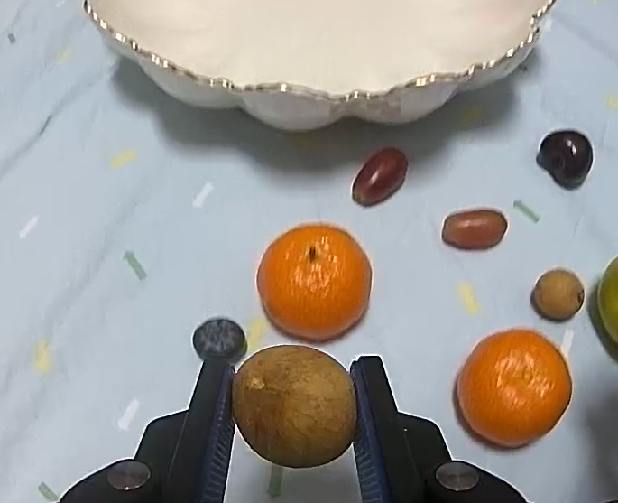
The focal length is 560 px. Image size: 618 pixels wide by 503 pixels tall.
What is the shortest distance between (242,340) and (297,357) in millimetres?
122

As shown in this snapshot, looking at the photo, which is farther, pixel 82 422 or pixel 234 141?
pixel 234 141

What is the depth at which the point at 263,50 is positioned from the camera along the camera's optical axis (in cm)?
32.3

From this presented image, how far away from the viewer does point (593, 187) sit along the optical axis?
10.69 inches

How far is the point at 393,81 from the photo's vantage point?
1.002 ft

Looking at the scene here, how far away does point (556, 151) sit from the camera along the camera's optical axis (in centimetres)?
26.5

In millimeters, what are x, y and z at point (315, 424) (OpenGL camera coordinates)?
(1, -34, -106)

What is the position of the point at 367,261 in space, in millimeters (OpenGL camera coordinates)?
(24, -4, -229)

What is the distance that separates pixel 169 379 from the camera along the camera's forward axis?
22.8 centimetres

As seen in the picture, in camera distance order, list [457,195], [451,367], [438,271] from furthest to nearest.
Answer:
[457,195], [438,271], [451,367]

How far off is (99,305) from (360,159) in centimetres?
15.0

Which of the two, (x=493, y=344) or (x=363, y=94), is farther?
(x=363, y=94)

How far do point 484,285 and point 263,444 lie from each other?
16.7 cm

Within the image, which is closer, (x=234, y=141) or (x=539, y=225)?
(x=539, y=225)

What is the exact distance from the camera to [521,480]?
0.661 feet

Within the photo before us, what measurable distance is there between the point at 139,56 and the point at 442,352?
0.628 feet

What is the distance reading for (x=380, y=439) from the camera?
87 millimetres

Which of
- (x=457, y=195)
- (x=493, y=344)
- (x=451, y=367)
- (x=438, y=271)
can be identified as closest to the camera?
(x=493, y=344)

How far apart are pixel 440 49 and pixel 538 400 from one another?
22.0 cm

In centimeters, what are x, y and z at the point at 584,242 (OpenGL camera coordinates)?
(13.9, 0.4, -25.6)

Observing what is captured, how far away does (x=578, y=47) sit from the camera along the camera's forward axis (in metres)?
0.325

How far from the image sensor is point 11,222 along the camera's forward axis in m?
0.268
